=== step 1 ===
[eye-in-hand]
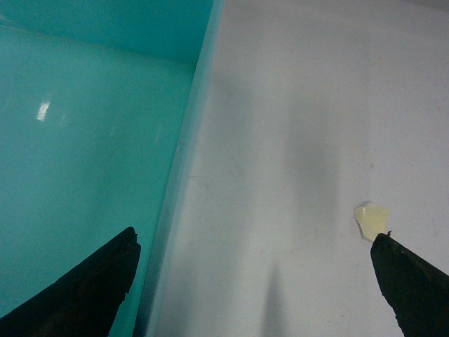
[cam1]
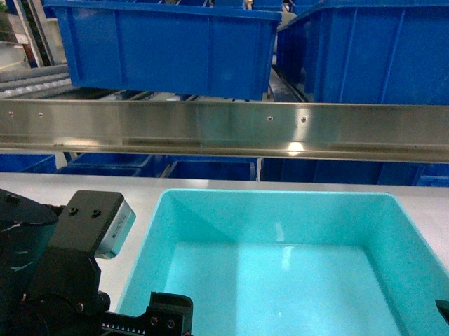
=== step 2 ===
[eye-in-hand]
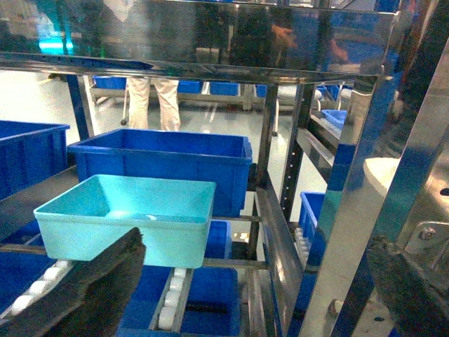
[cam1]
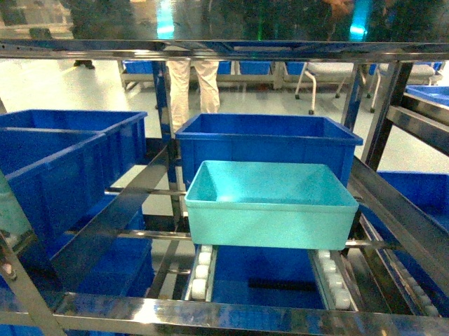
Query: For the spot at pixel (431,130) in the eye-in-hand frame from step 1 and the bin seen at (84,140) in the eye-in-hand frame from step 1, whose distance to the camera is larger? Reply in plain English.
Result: Comparing the bin seen at (84,140) in the eye-in-hand frame from step 1 and the spot at pixel (431,130) in the eye-in-hand frame from step 1, the more distant object is the spot at pixel (431,130) in the eye-in-hand frame from step 1.
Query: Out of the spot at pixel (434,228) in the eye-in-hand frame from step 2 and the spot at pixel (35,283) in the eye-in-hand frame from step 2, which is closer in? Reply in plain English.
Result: The spot at pixel (434,228) in the eye-in-hand frame from step 2 and the spot at pixel (35,283) in the eye-in-hand frame from step 2 differ in depth, and the closer of them is the spot at pixel (434,228) in the eye-in-hand frame from step 2.
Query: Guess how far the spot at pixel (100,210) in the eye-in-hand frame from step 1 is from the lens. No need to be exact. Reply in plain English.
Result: Seen from the camera, the spot at pixel (100,210) in the eye-in-hand frame from step 1 lies at a depth of 7 inches.
